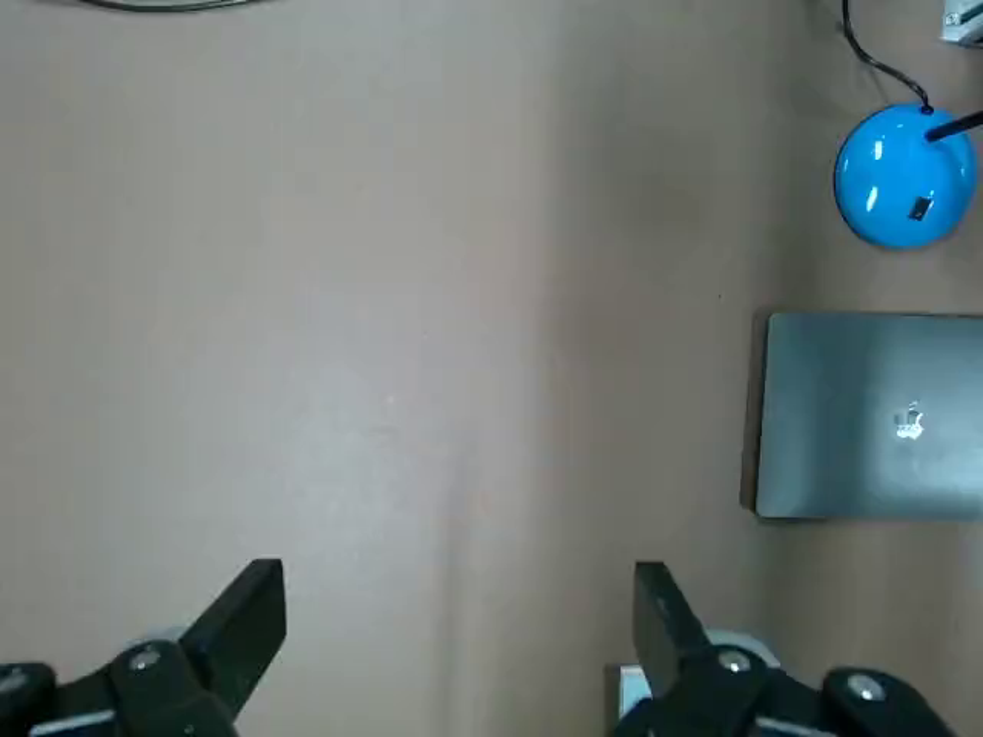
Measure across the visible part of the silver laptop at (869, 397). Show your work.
Physical size ~ 21.0 cm
Edge pixels: (868, 516), (870, 315)
Apparent size = sqrt((870 - 868)**2 + (516 - 315)**2) = 201 px
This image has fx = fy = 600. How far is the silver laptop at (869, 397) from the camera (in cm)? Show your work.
Depth = focal length * physical size / apparent size = 600 * 21.0 / 201 = 62.7 cm
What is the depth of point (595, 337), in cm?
60.4
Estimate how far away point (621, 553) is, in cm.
62.7
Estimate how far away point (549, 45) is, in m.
0.58
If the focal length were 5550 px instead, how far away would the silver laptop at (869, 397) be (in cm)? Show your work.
Depth = focal length * physical size / apparent size = 5550 * 21.0 / 201 = 579.9 cm
